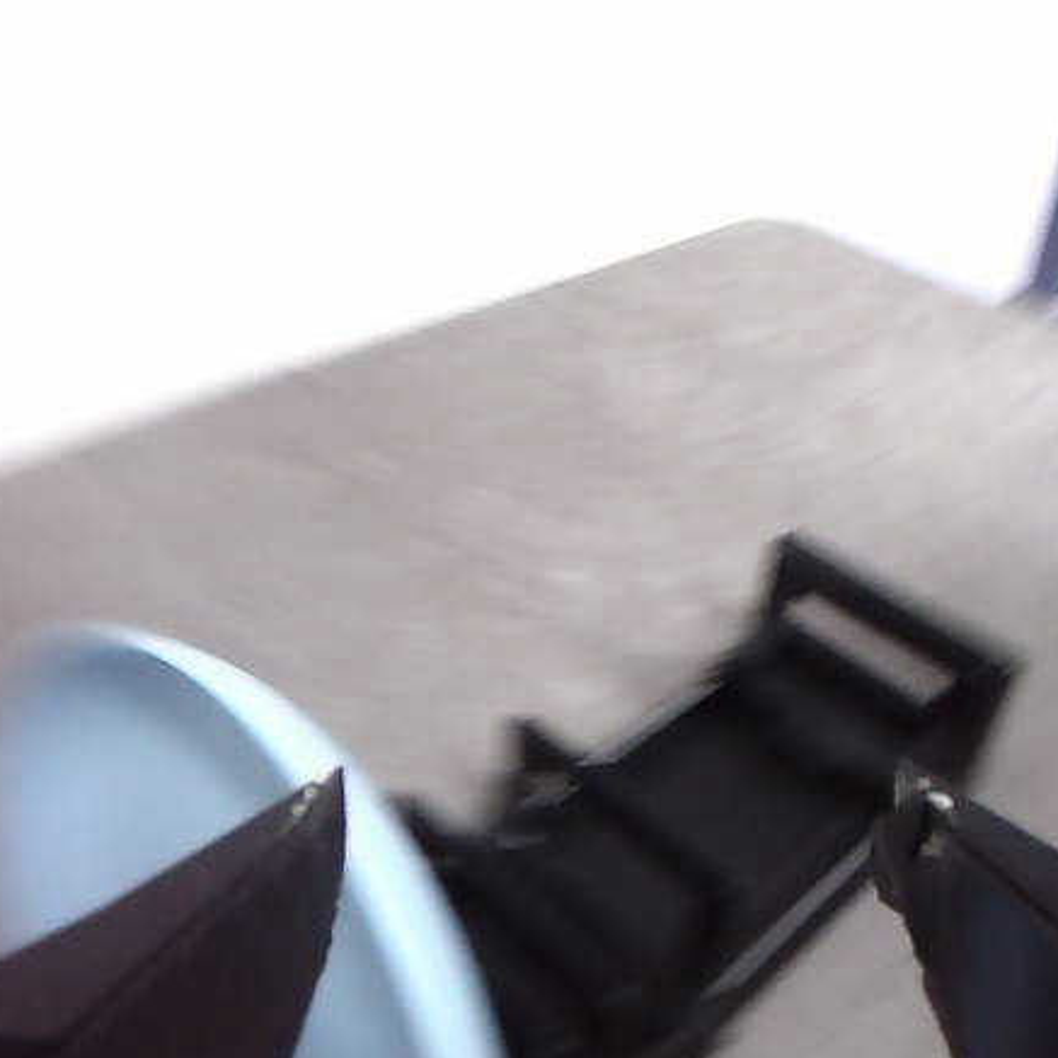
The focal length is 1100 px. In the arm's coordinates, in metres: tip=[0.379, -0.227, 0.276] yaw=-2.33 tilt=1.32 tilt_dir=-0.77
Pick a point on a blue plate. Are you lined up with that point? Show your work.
Blue plate: pixel (100, 812)
Where the gripper would land if it went straight down: below the image
Gap right in the image: about -0.135 m
Gap up in the image: about 0.121 m
Image right, in the arm's axes = (cos(yaw), sin(yaw)) = (cos(-2.33), sin(-2.33)) = (-0.688, -0.725)
Image up, in the arm's axes = (-sin(yaw), cos(yaw)) = (0.725, -0.688)
Move = gap right * image right + gap up * image up = -0.135 * (-0.688, -0.725) + 0.121 * (0.725, -0.688) = (0.181, 0.015) m
New position = tip + move = (0.379, -0.227) + (0.181, 0.015) = (0.560, -0.212) m
Distance to move = sqrt(0.181^2 + 0.015^2) = 0.182 m
Lined up (within 0.02 m)? 0.182 >= 0.02, so no
